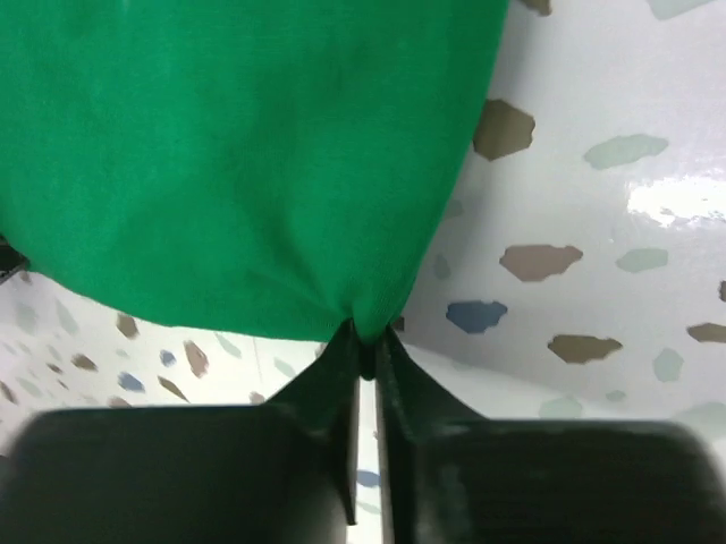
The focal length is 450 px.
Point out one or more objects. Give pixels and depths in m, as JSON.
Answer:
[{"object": "green cloth", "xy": [238, 159], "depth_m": 0.132}]

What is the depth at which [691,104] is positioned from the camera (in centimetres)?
9.4

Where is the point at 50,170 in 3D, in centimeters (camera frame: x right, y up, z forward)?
(-12.0, 4.1, 16.5)

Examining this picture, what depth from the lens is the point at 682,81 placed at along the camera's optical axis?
3.67 inches

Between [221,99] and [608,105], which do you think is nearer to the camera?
[608,105]

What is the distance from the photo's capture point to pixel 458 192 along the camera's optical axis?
4.81 inches

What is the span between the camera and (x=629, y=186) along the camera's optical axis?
0.348ft

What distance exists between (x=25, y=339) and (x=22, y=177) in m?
0.126

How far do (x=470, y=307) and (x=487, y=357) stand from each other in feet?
0.062

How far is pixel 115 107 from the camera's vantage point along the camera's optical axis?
142 mm

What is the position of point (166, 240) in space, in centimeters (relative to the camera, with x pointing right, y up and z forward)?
(-7.2, 1.3, 15.5)

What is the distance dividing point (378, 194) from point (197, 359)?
0.128 m

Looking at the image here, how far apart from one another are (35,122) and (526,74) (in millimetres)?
166

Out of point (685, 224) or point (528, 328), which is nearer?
point (685, 224)

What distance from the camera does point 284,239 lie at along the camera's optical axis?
0.455ft

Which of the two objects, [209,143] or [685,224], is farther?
[209,143]

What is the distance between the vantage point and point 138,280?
167mm

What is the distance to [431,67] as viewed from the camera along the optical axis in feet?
0.343
